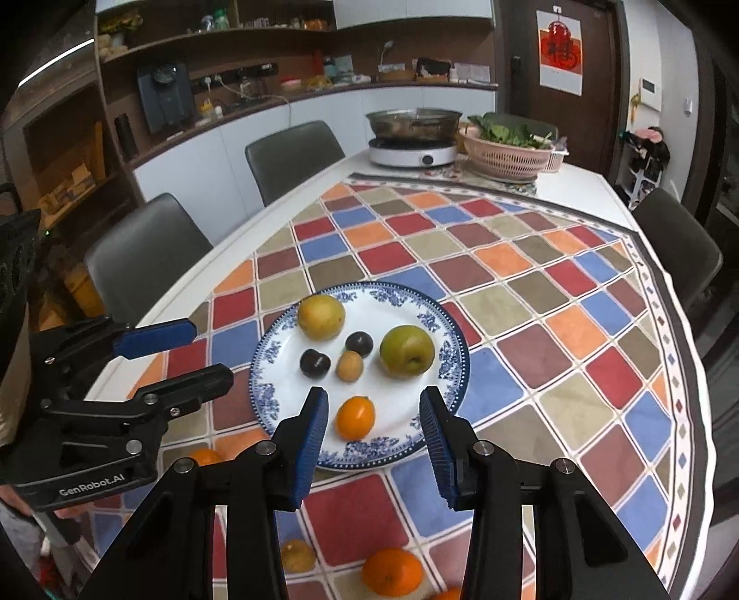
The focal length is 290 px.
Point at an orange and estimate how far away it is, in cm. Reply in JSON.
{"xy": [354, 417], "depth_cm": 21.4}
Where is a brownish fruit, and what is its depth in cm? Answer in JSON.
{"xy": [298, 555], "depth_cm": 14.4}
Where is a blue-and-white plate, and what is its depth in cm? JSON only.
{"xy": [396, 454], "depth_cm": 20.4}
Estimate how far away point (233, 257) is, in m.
0.460
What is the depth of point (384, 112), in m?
0.695
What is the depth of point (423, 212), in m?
0.491
